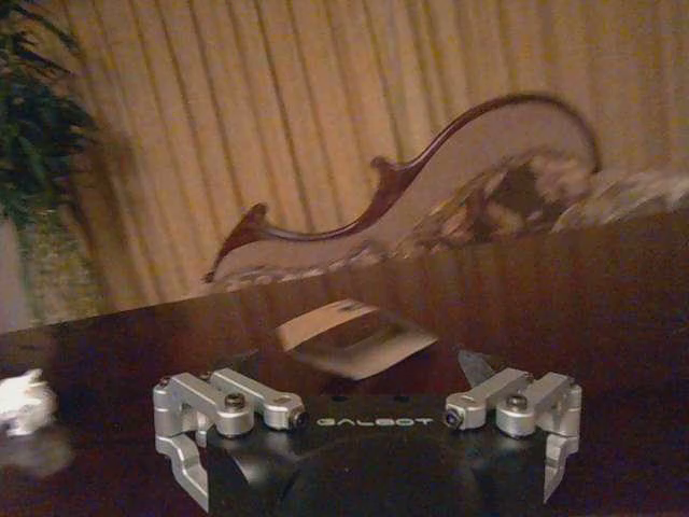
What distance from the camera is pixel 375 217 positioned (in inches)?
69.55

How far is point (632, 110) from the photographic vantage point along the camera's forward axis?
1.976m

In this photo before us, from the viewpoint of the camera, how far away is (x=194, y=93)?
89.92 inches

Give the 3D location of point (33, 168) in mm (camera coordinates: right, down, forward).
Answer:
(-1247, -378, 1699)

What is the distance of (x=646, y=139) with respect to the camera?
78.76 inches

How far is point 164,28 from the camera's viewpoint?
222.8 centimetres

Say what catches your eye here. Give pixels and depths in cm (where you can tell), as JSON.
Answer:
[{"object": "wrapper", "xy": [350, 339]}, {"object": "wad", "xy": [22, 402], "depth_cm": 32.2}]

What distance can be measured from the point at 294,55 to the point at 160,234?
1281 millimetres

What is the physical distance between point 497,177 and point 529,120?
337 mm

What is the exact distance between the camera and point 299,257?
176.7cm

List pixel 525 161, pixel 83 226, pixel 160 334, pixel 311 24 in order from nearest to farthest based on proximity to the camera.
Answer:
pixel 160 334 < pixel 525 161 < pixel 311 24 < pixel 83 226

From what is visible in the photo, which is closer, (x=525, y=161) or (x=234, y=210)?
(x=525, y=161)

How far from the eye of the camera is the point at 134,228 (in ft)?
8.287

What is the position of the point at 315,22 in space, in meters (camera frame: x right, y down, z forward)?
(-0.120, -1.201, 2.099)

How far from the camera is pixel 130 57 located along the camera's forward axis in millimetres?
2296

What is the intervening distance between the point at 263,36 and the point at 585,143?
1611 millimetres

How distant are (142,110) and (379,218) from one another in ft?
5.121

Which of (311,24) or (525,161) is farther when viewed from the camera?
(311,24)
